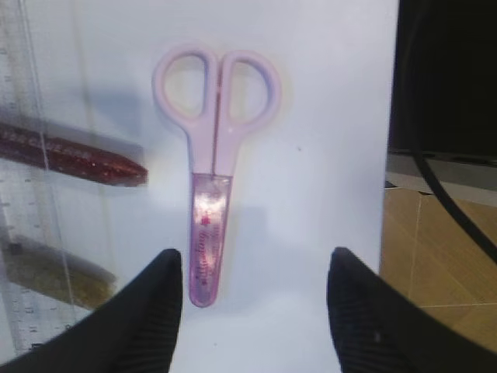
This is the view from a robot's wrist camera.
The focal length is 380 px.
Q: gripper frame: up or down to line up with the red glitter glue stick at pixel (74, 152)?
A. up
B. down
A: A
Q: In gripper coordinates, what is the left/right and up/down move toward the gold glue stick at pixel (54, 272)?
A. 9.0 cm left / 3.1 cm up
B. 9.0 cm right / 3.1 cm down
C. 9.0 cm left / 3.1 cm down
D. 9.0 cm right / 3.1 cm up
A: C
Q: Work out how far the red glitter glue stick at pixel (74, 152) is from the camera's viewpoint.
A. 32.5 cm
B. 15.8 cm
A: B
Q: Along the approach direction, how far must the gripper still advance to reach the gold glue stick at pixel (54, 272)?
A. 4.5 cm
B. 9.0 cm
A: A
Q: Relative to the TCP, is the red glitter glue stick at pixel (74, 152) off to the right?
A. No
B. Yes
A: A
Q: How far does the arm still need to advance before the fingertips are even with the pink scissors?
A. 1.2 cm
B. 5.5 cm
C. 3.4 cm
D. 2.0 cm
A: B
